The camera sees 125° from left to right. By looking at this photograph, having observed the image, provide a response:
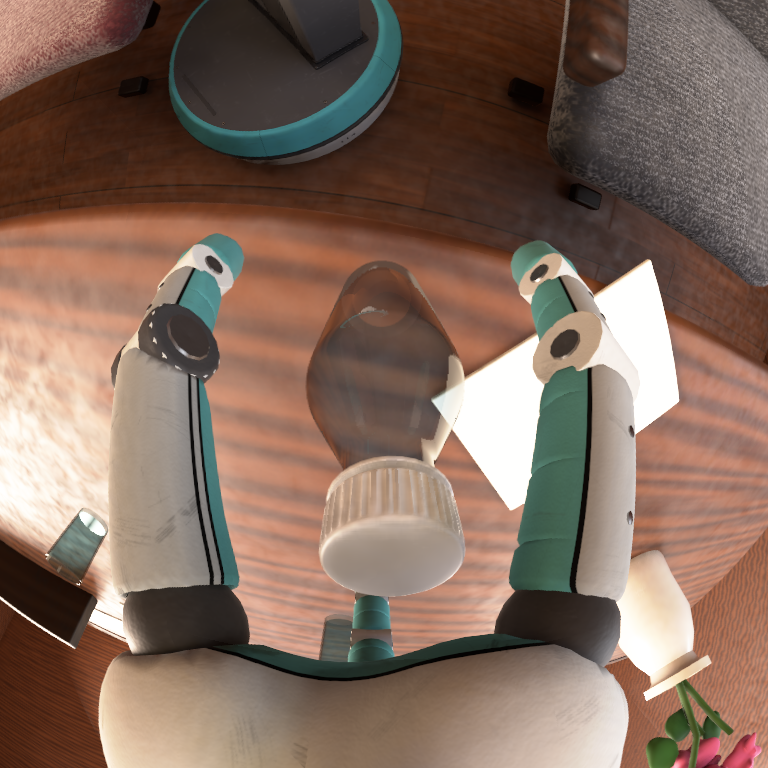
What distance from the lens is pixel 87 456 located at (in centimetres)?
33.4

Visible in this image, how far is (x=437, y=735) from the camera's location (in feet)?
0.064

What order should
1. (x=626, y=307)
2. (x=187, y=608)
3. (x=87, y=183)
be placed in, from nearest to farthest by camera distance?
(x=187, y=608), (x=626, y=307), (x=87, y=183)

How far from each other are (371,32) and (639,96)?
1.851ft

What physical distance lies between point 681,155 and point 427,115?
69.4 centimetres

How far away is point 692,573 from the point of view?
1.830 feet

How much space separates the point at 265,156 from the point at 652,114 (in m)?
0.814

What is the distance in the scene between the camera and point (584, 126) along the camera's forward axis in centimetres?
36.1

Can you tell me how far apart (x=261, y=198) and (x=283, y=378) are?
85.8cm

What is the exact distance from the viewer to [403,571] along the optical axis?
0.214 ft

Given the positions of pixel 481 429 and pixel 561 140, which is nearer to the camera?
pixel 481 429

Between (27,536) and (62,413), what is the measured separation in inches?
22.70

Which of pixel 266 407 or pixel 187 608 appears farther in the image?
pixel 266 407

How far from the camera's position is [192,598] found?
0.034 metres

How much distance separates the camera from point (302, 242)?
0.238m

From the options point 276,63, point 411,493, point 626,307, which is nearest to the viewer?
point 411,493

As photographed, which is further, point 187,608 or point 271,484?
point 271,484

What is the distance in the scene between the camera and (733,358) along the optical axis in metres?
0.284

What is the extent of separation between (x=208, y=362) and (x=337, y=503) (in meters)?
0.038

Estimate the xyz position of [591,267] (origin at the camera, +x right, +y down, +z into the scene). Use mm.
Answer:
(697, -391, 993)

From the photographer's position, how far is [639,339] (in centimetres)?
26.9

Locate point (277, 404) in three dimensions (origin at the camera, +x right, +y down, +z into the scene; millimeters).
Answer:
(-94, 18, 300)

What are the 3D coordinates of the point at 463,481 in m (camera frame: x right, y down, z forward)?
(0.082, 0.100, 0.346)
